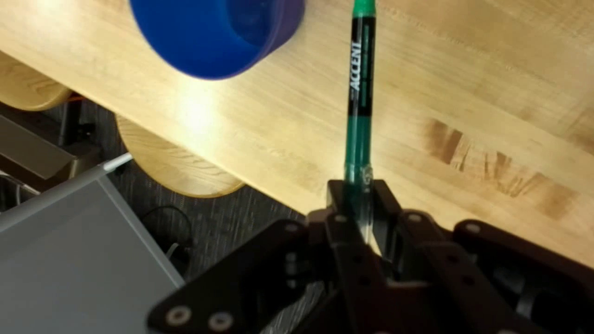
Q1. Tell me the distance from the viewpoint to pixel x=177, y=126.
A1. 12.4 in

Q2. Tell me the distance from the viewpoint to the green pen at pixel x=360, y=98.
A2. 5.9 in

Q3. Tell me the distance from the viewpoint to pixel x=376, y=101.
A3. 10.2 in

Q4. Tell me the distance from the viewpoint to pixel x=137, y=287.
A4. 55.7 in

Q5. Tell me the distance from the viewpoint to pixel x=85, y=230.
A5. 49.9 in

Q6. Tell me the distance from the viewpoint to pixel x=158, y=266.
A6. 60.5 in

